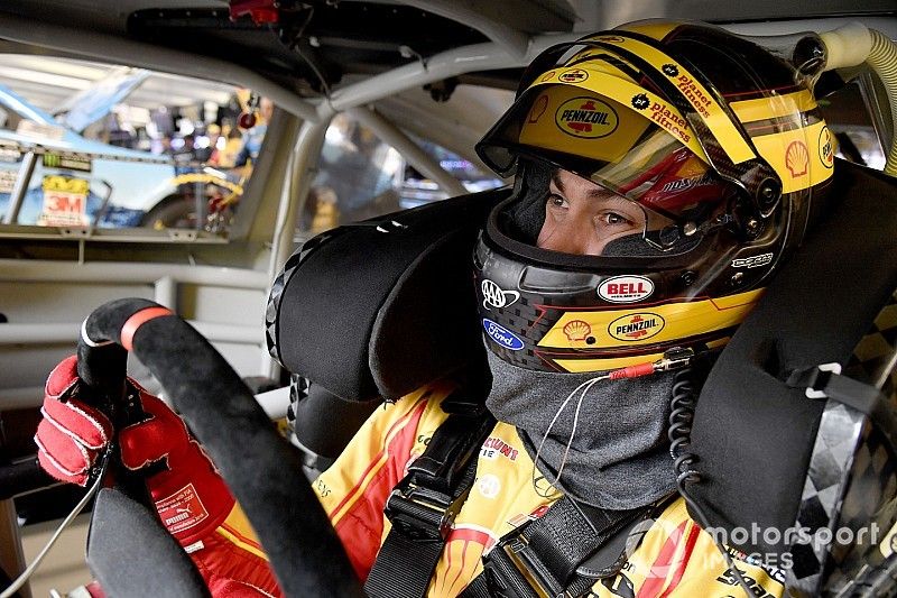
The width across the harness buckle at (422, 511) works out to 65 mm.
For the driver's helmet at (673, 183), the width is 267 mm.
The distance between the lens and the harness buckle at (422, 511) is 1138 mm.
